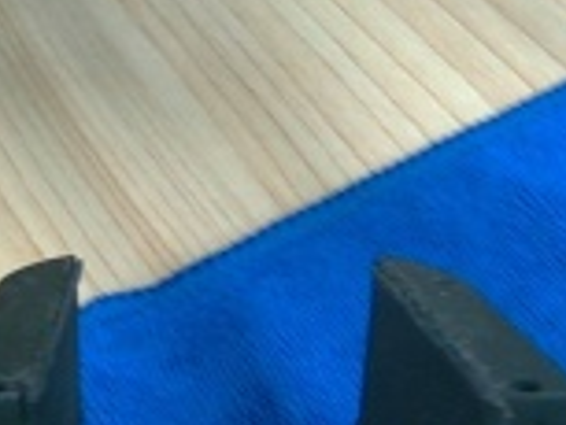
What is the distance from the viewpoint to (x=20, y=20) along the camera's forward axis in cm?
19.3

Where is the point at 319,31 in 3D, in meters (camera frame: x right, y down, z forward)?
(0.008, -0.042, 0.196)

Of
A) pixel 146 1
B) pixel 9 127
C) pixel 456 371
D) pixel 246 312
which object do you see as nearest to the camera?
pixel 456 371

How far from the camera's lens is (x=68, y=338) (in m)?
0.085

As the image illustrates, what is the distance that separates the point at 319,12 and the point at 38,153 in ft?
0.250

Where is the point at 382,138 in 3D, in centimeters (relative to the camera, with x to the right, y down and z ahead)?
(2.1, -1.6, 17.9)

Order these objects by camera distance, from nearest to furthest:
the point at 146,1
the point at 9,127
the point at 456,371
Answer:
the point at 456,371 → the point at 9,127 → the point at 146,1

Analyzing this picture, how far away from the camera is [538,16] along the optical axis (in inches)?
8.01

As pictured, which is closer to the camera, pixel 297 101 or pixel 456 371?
pixel 456 371

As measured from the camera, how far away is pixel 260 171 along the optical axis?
172mm

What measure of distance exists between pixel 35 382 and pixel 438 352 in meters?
0.040

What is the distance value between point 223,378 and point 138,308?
0.070 feet

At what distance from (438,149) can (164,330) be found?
0.232ft

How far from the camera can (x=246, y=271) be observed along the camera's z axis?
6.16 inches

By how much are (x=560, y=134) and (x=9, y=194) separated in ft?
0.383

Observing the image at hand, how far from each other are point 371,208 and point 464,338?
8.5cm

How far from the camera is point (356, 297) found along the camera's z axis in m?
0.155

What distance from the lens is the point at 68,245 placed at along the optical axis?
0.519 ft

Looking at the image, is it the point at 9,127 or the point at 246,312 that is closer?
the point at 246,312

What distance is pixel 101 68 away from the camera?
0.186m

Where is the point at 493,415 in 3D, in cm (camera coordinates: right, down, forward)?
(1.8, 1.8, 7.3)

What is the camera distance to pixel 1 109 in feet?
0.580

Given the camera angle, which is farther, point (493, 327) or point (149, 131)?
point (149, 131)
